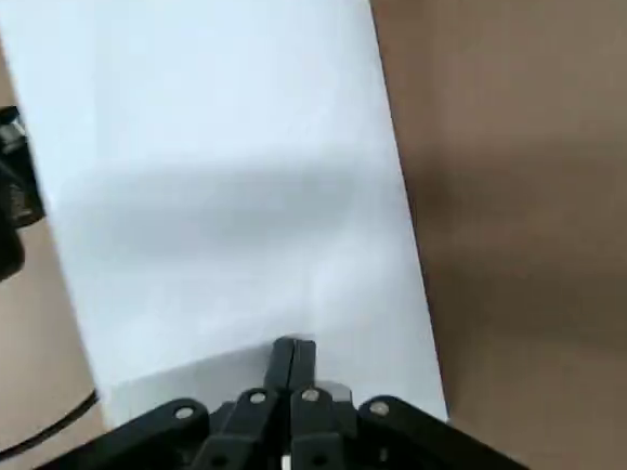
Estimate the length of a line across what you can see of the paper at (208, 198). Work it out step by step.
Real size ≈ 13.7 cm
Edges: (51, 228), (398, 162)
Size in the image = sqrt((398 - 51)^2 + (228 - 162)^2) = 353 px
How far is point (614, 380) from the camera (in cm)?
16.9
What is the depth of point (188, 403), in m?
0.105
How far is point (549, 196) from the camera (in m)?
0.167
